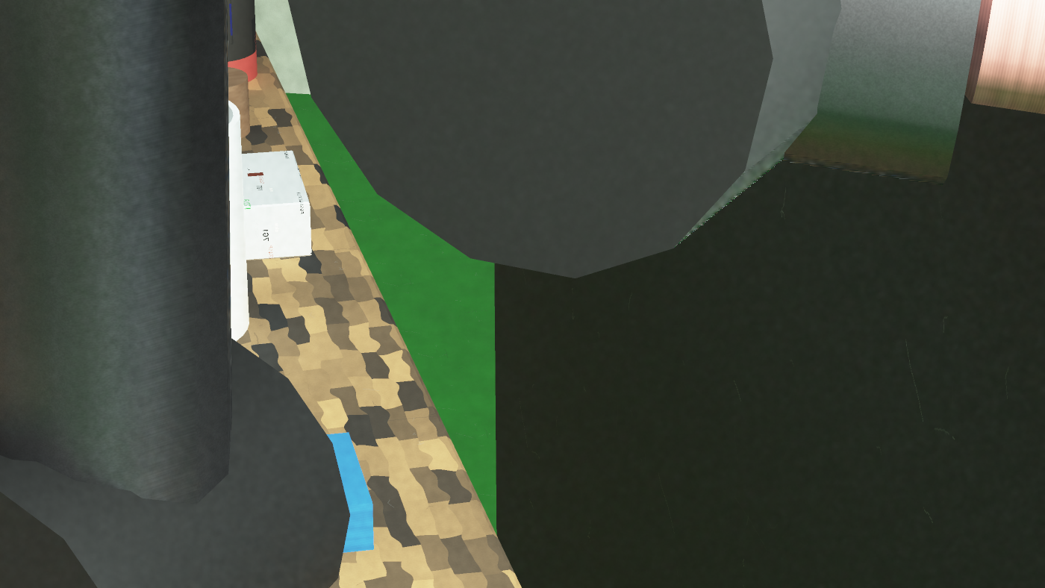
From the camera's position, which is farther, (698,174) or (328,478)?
(328,478)

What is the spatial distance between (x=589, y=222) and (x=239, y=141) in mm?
750

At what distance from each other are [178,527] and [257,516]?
3.5cm

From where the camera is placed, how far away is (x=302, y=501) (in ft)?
2.949

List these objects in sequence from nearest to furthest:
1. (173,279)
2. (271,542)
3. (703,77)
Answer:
(703,77) < (173,279) < (271,542)

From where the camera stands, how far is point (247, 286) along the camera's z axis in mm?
1360

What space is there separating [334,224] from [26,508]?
0.666 m

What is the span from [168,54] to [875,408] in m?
0.676

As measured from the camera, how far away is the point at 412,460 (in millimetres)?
1239

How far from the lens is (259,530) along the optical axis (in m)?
0.879

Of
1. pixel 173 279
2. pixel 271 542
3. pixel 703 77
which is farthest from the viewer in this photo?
pixel 271 542

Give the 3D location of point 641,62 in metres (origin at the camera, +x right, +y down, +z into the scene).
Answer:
(0.023, -0.045, 0.575)

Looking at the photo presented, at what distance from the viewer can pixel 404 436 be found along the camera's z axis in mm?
1259

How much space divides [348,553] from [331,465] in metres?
0.257

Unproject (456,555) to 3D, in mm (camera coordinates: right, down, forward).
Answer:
(-26, 103, 1163)

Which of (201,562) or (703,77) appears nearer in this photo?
(703,77)

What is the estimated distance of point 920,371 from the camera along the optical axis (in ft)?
4.406

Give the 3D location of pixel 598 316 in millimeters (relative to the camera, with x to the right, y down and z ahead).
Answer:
(50, 15, 1948)

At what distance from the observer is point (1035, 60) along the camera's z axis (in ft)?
1.989

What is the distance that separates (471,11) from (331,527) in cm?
35.0

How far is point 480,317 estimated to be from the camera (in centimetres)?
354.4

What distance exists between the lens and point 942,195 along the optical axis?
129.4cm

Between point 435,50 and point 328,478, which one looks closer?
point 435,50
